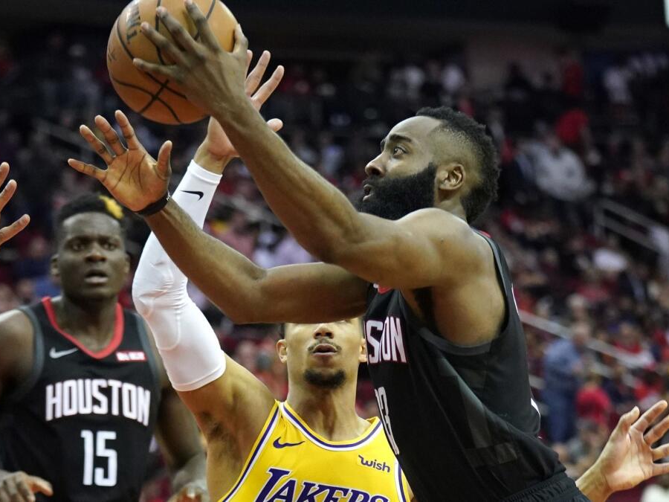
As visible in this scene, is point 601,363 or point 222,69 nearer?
point 222,69

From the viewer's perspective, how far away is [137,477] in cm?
1033

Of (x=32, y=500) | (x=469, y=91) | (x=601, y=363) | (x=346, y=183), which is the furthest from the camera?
(x=469, y=91)

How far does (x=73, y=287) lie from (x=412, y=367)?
13.1 feet

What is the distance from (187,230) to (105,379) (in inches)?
147

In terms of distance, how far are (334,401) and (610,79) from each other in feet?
120

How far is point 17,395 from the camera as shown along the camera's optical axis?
33.5 feet

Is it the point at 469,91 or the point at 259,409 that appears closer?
the point at 259,409

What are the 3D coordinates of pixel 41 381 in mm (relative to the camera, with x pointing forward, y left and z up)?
(10236, 1210, -538)

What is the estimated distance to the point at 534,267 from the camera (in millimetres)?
34161

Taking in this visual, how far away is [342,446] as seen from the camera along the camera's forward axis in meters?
9.39

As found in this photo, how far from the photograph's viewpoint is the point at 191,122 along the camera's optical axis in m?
7.42

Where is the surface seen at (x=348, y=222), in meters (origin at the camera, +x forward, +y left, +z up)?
(6.18, -0.03, 0.07)

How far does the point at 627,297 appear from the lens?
34.1m

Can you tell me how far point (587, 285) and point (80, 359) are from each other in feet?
77.9

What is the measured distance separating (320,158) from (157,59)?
30.1 metres

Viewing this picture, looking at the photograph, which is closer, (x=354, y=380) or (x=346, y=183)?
(x=354, y=380)

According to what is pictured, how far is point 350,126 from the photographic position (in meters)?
38.9

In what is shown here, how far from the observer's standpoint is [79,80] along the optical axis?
34990 millimetres

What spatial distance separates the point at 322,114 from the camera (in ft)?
129

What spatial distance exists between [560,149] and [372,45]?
8.76 meters

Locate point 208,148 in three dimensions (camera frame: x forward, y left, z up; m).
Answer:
(8.06, 0.41, 0.33)

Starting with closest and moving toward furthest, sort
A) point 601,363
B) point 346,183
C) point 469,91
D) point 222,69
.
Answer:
point 222,69 → point 601,363 → point 346,183 → point 469,91
